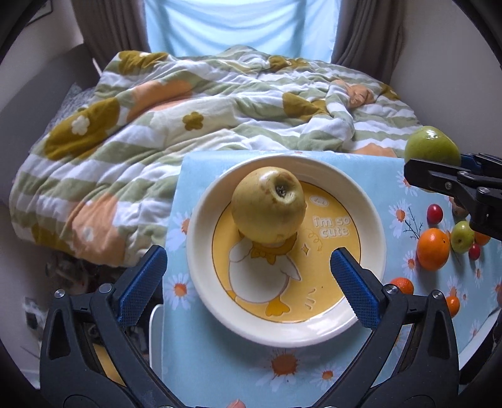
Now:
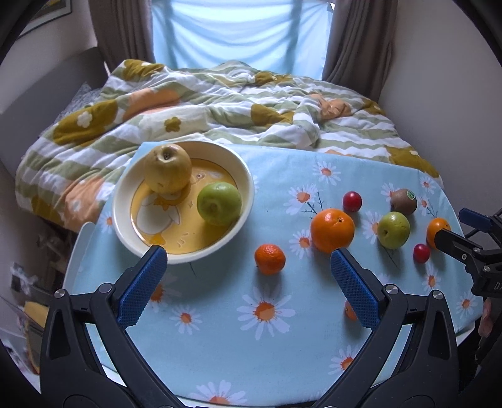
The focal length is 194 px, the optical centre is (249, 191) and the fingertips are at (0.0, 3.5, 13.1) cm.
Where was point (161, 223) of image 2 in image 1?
[275, 285]
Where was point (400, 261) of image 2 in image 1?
[463, 261]
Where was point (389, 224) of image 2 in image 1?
[464, 234]
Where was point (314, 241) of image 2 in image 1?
[420, 262]
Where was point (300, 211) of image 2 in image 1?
[402, 232]
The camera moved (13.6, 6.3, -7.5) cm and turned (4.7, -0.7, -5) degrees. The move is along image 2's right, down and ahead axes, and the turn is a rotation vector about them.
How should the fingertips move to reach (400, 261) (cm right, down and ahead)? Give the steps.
In image 1: (463, 261)
Lens distortion: too large to triangulate
Depth by eye ~ 21.7 cm
Right of the camera ~ 23.3 cm
Down from the camera ~ 10.7 cm
From the fingertips = (right, down, depth) - fingertips = (23.3, 10.7, 21.7) - (0.0, 3.5, 13.1) = (23.3, 7.2, 8.6) cm
Would closing now pinch that exact spot? no
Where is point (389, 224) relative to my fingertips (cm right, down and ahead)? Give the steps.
In image 1: (464, 234)
Lens distortion: too large to triangulate
Depth by eye ~ 21.3 cm
Right of the camera ~ 19.2 cm
Down from the camera ~ 4.5 cm
From the fingertips = (right, down, depth) - fingertips = (19.2, 4.5, 21.3) - (0.0, 3.5, 13.1) = (19.2, 1.0, 8.2) cm
Would closing now pinch that exact spot? no
